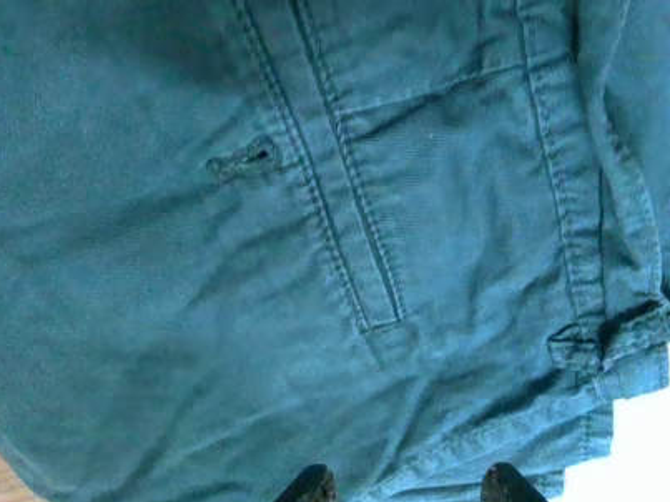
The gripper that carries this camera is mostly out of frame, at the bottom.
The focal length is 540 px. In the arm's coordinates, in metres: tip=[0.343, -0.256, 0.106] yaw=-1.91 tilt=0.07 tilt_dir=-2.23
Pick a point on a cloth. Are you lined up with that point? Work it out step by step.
Cloth: at (281, 230)
Spot straight below the gripper: (387, 248)
Error right in the image ≈ -0.037 m
Error up in the image ≈ 0.007 m
Image right, in the arm's axes = (cos(yaw), sin(yaw)) = (cos(-1.91), sin(-1.91)) = (-0.333, -0.943)
Image up, in the arm's axes = (-sin(yaw), cos(yaw)) = (0.943, -0.333)
Move = error right · image right + error up · image up = -0.037 · (-0.333, -0.943) + 0.007 · (0.943, -0.333) = (0.019, 0.033) m
New position = tip + move = (0.343, -0.256) + (0.019, 0.033) = (0.362, -0.223) m
Length of the move = √(0.019² + 0.033²) = 0.038 m
Lined up (within 0.02 m)? 0.038 ≥ 0.02, so no
